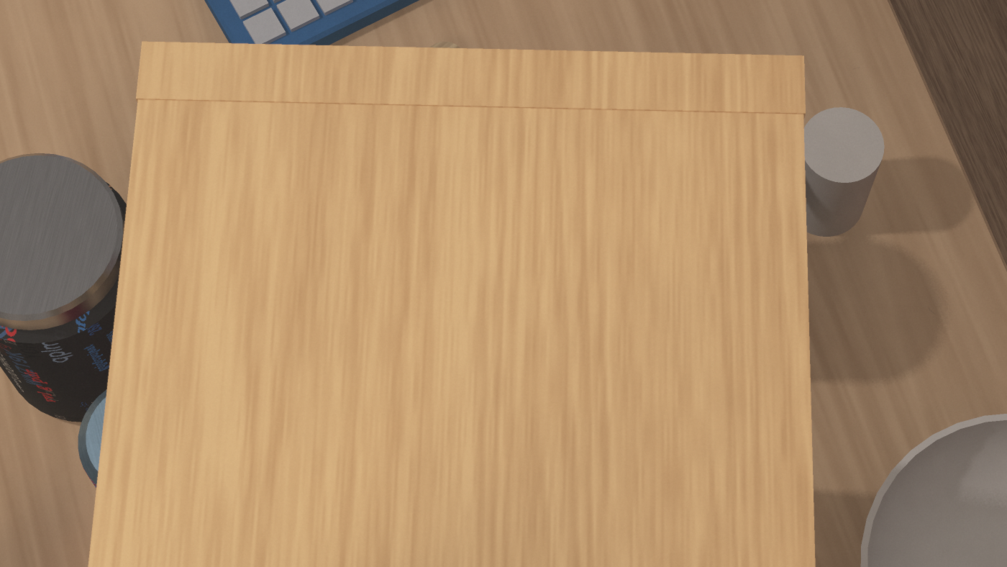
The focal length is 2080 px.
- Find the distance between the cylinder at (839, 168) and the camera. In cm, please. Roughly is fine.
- 96 centimeters
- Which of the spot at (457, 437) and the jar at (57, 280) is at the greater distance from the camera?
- the jar at (57, 280)
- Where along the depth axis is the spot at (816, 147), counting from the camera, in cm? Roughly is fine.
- 96 centimeters
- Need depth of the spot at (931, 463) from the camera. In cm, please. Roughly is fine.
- 94 centimeters
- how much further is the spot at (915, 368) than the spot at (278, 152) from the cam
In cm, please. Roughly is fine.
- 42 centimeters
